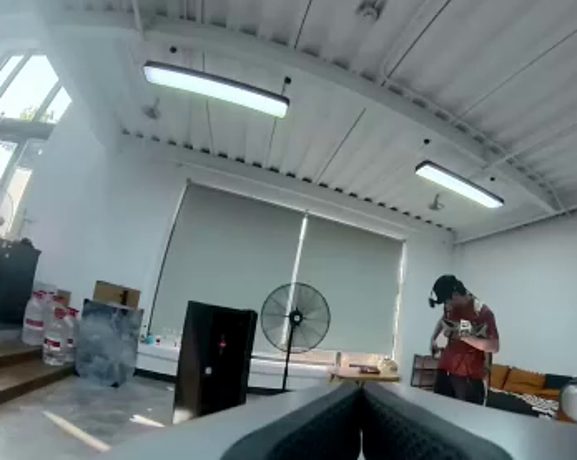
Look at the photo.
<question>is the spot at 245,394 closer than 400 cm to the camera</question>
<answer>yes</answer>
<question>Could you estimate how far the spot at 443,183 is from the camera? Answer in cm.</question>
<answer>207.3 cm</answer>
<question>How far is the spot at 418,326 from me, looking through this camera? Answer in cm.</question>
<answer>330.4 cm</answer>
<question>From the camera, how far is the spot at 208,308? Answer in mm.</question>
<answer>1746 mm</answer>
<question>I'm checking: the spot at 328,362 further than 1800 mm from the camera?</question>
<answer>yes</answer>
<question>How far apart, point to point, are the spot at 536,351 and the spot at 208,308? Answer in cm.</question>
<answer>365.4 cm</answer>
